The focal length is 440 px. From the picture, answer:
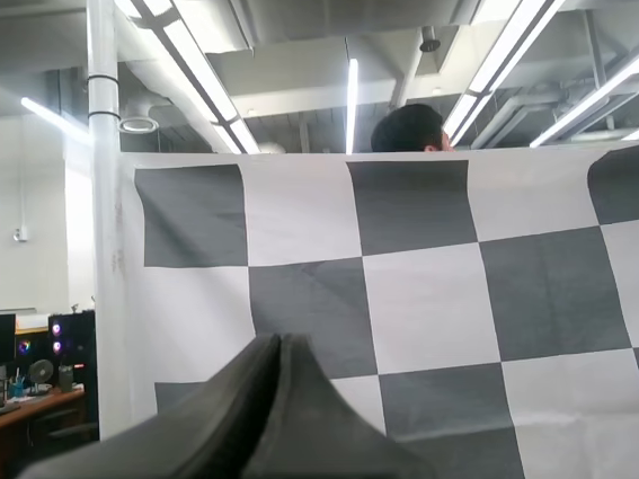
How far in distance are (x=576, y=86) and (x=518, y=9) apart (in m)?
2.46

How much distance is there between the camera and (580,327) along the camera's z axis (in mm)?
536

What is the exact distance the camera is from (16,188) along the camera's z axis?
14.785ft

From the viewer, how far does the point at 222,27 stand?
2.75 metres

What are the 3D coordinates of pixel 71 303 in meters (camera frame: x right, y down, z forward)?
(-2.466, 0.640, 4.392)

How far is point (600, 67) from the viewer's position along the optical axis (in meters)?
3.54

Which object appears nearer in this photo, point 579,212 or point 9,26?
point 579,212

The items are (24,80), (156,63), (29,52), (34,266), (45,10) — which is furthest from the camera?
(34,266)

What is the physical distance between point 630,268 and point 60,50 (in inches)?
123.33

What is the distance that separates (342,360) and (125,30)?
8.969 ft

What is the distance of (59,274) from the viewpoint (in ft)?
14.53

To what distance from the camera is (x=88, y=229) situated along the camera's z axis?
4.91 meters

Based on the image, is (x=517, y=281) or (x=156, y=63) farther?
(x=156, y=63)

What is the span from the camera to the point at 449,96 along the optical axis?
4209 millimetres

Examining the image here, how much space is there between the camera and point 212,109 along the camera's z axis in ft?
10.82

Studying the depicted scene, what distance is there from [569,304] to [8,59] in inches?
133.77

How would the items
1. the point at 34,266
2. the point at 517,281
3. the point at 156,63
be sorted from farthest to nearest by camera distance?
the point at 34,266 > the point at 156,63 > the point at 517,281

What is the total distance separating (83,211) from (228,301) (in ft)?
16.18

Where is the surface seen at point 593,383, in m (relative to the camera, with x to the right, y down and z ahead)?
(0.336, 0.177, 0.523)

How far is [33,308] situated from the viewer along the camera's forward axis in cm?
437.2

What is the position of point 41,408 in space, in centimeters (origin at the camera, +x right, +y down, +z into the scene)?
(-182.3, 110.9, 288.7)

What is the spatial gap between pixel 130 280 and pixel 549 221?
22.92 inches

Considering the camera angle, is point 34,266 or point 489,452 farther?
point 34,266
